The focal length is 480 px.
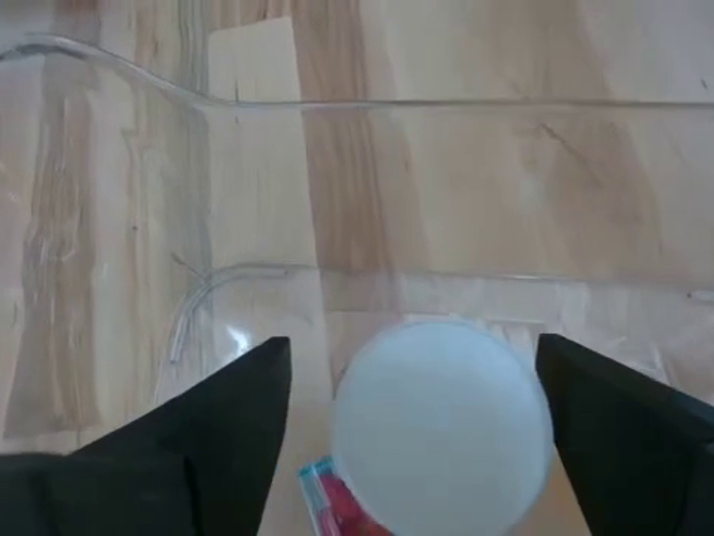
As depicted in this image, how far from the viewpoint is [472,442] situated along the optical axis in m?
0.090

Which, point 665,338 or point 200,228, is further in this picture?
point 200,228

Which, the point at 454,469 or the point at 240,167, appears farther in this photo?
the point at 240,167

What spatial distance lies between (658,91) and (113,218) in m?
0.246

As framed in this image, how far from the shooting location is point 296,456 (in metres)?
0.166

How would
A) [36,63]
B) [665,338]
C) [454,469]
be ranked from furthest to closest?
[36,63] > [665,338] > [454,469]

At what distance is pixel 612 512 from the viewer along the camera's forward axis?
75 millimetres

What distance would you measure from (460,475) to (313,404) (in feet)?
0.300

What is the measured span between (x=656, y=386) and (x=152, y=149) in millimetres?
219

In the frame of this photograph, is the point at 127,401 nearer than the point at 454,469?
No

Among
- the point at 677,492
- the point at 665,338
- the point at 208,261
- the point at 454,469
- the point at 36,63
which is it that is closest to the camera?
the point at 677,492

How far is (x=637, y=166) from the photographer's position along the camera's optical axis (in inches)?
7.69

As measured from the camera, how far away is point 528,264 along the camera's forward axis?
0.603 feet

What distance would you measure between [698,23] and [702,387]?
0.556 ft

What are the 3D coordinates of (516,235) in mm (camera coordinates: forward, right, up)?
(188, 63, 13)

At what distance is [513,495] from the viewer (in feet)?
0.284

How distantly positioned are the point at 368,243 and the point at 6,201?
0.570ft

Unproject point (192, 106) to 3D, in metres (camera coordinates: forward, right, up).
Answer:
(0.231, -0.079, 0.078)

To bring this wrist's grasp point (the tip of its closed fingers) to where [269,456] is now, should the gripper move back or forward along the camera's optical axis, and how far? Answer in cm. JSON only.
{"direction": "back", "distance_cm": 1.8}

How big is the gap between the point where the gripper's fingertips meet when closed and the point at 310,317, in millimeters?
82

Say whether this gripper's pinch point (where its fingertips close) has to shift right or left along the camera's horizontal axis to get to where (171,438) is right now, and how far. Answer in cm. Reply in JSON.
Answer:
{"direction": "left", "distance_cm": 3.5}

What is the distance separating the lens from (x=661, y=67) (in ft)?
0.698

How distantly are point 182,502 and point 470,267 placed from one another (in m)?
0.145

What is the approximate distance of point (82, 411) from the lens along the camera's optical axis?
0.183 metres

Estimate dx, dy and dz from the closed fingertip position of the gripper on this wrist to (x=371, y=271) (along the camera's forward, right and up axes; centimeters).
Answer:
(8.1, -0.5, 1.8)

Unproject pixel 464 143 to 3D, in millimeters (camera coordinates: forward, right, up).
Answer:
(206, 46, 53)

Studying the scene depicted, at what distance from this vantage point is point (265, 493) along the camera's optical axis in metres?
0.089
